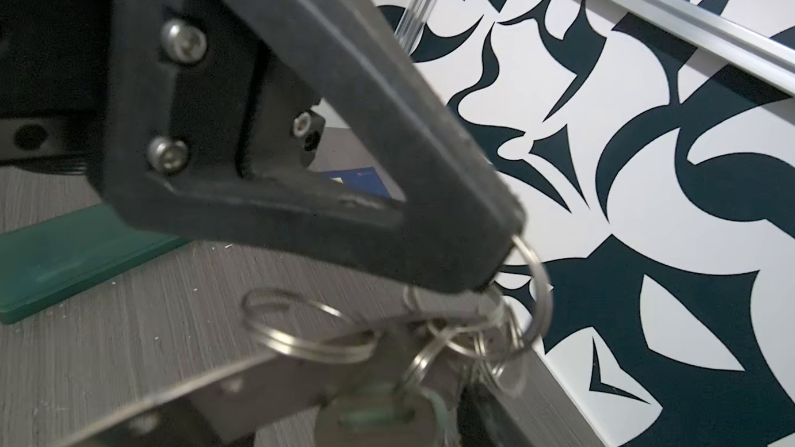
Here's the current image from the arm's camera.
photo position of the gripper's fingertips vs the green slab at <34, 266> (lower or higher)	lower
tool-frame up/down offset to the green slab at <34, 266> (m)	down by 0.123
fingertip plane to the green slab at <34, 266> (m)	0.207
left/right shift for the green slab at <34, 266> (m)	left by 0.277
